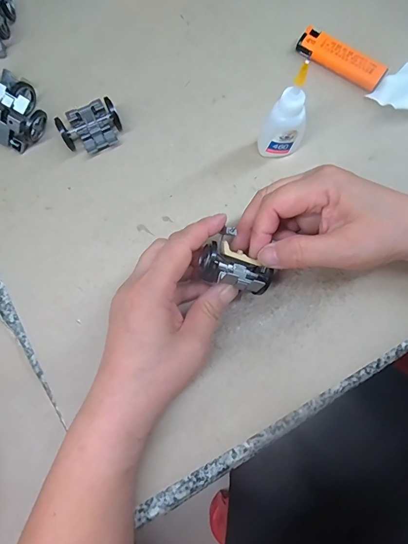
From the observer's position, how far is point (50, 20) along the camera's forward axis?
0.342 m

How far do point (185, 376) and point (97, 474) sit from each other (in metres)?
0.070

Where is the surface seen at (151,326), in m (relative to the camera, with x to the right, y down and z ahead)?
(-0.030, 0.031, 0.207)

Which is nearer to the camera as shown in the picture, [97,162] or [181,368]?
[181,368]

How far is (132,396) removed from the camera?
20.1 cm

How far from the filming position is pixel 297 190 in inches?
8.91

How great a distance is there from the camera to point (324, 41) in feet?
1.055

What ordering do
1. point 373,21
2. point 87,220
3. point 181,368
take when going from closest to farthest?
point 181,368
point 87,220
point 373,21

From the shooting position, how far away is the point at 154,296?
0.690 ft

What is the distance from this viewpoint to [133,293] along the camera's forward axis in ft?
0.696

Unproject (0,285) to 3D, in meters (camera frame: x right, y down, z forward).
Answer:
(-0.158, 0.011, 0.281)

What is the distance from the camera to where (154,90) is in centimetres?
32.4

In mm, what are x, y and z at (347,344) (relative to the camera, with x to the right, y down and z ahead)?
(107, 54, 270)

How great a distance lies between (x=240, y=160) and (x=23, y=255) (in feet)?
0.628

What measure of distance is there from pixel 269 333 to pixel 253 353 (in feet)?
0.064

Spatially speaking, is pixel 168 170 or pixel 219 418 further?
pixel 168 170

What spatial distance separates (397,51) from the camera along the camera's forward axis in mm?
335

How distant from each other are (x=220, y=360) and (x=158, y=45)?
0.954 ft

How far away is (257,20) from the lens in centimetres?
35.0

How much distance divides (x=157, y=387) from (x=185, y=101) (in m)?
0.245

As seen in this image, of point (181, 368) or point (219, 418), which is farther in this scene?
point (219, 418)

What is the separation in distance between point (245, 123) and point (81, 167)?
14.5 centimetres

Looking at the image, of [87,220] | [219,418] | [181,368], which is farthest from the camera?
[87,220]
